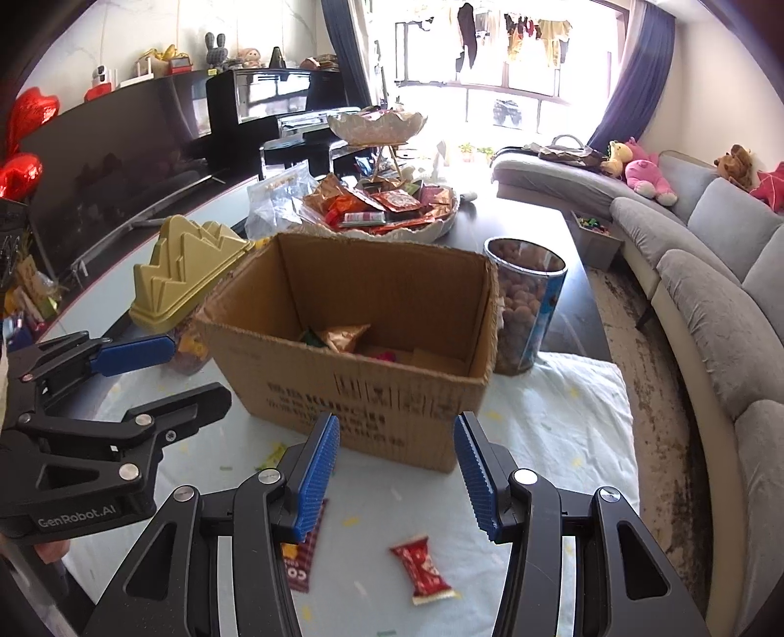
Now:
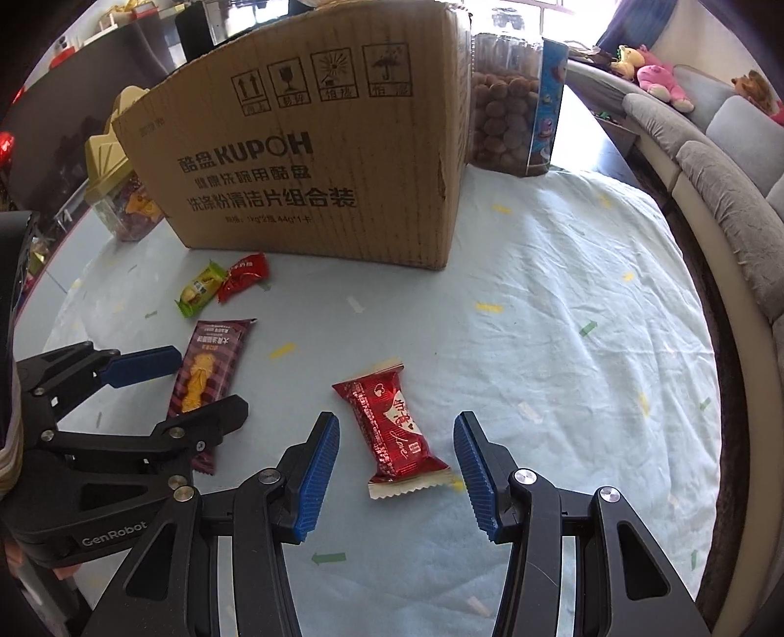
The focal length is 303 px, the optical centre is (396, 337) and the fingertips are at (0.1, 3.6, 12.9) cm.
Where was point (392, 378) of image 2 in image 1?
[423, 546]
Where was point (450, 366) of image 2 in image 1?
[454, 535]
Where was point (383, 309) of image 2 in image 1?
[414, 498]
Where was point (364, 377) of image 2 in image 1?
[407, 544]
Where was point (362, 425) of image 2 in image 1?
[407, 570]
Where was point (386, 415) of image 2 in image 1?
[421, 566]
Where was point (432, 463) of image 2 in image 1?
[445, 587]
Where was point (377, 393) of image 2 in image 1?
[416, 555]
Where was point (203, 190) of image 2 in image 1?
[284, 402]
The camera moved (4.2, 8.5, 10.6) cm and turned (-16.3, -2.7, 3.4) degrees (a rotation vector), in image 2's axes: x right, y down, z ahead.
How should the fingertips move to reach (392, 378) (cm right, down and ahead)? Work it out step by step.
In image 1: (423, 546)
Lens distortion: too large to triangulate
Estimated depth ~ 12.9 cm
Right of the camera = (x - centre x) * depth / focal length = (392 - 396) * 12.9 / 303 = -0.2 cm
Down from the camera = (y - centre y) * depth / focal length = (378 - 337) * 12.9 / 303 = 1.7 cm
From the fingertips = (right, down, depth) - fingertips = (-0.2, 1.7, 12.9) - (0.1, 3.6, 12.9) = (-0.3, -1.9, 0.0) cm
Between the fingers? no
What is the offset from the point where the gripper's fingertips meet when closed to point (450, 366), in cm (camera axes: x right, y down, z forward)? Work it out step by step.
In image 1: (454, 535)
Lens distortion: too large to triangulate
Estimated depth ~ 14.5 cm
Right of the camera = (x - centre x) * depth / focal length = (450 - 396) * 14.5 / 303 = 2.6 cm
Down from the camera = (y - centre y) * depth / focal length = (366 - 337) * 14.5 / 303 = 1.4 cm
From the fingertips = (right, down, depth) - fingertips = (2.6, 1.4, 14.5) - (0.1, 3.6, 12.9) = (2.5, -2.2, 1.6) cm
Between the fingers? no
